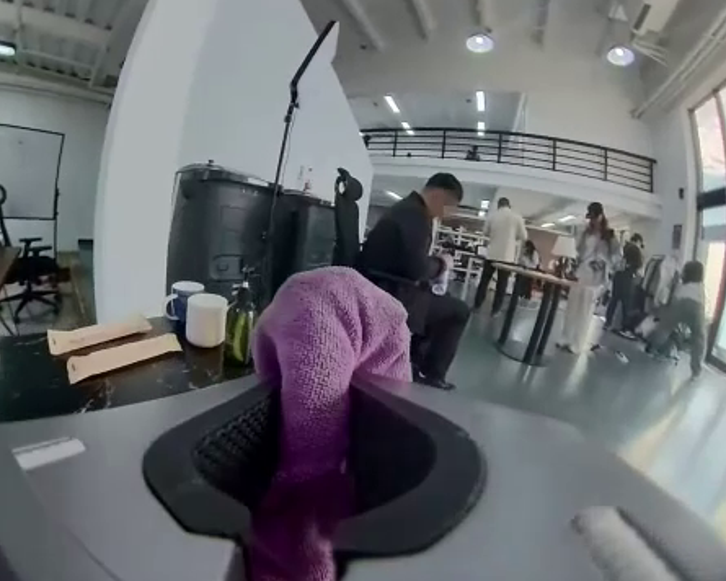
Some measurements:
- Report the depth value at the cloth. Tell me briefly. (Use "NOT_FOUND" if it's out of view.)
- Somewhere near 9.7 cm.
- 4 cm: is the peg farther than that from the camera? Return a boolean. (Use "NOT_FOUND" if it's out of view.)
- NOT_FOUND
